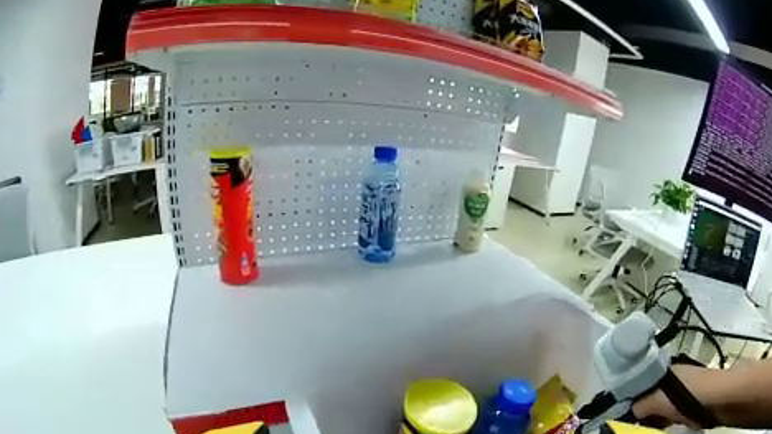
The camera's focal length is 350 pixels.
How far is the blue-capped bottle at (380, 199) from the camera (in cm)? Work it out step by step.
True span ≈ 20.9 cm
Endpoints: (375, 262), (385, 145)
Apparent span = √((385 - 375)² + (262 - 145)²) = 117 px
Distance = focal length · true span / apparent span = 350 · 20.9 / 117 = 62.5 cm
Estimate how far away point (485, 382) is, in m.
0.453
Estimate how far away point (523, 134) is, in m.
4.492
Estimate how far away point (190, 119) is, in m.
0.430
